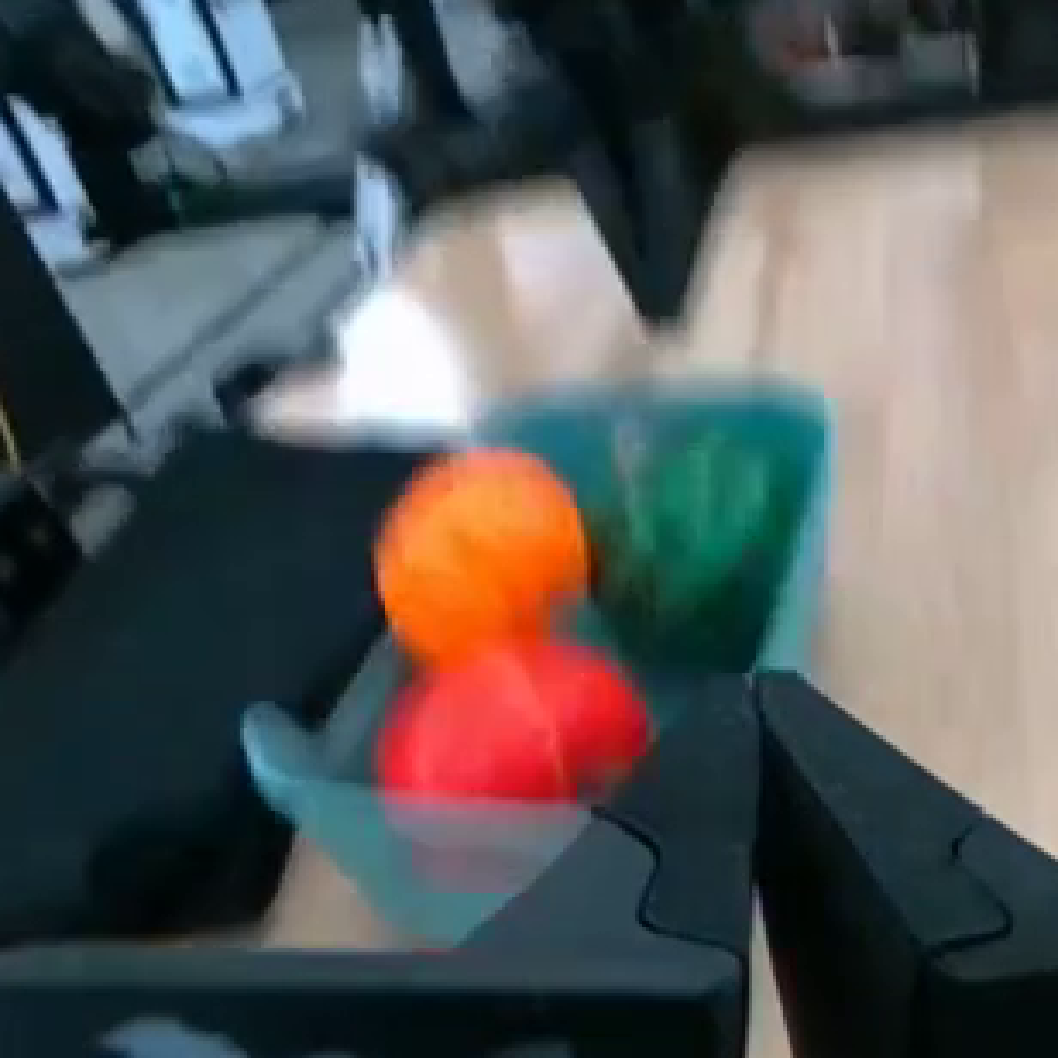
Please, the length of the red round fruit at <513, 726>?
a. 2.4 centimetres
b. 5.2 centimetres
b.
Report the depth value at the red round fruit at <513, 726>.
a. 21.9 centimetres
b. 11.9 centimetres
a.
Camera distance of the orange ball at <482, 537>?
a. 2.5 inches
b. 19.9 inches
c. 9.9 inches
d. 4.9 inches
c.
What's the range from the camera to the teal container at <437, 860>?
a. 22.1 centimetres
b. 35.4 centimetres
a.
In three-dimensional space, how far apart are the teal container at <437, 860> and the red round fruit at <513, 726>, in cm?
3.1 centimetres
